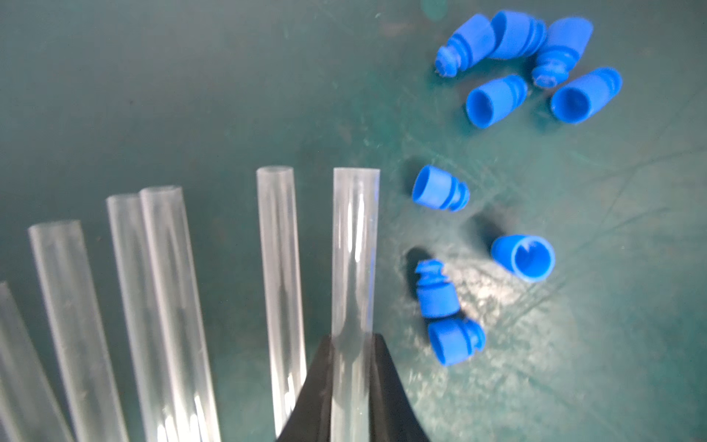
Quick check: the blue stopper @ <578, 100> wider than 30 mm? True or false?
false
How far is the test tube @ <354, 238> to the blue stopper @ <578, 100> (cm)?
about 10.2 cm
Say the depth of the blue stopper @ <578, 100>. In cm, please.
about 9.6 cm
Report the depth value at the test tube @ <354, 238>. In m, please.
about 0.110 m
